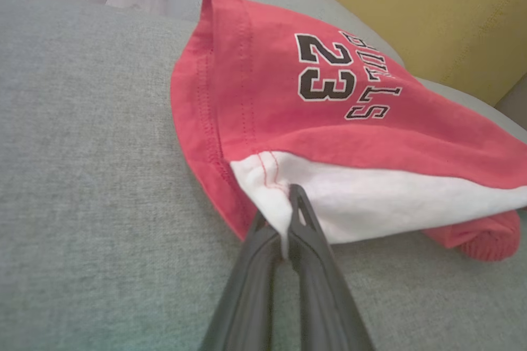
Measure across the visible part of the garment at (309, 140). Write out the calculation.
True span: about 19.8 cm
Endpoints: (171, 86), (513, 220)
Span in the image = sqrt((513 - 171)^2 + (220 - 86)^2) = 367 px
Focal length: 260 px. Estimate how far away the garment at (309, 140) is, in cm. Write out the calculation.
Depth = focal length * true span / span in the image = 260 * 19.8 / 367 = 14.0 cm
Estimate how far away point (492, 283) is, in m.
0.154
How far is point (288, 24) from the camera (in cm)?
13.5
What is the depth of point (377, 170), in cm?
12.5
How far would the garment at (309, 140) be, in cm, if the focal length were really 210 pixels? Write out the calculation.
Depth = focal length * true span / span in the image = 210 * 19.8 / 367 = 11.3 cm
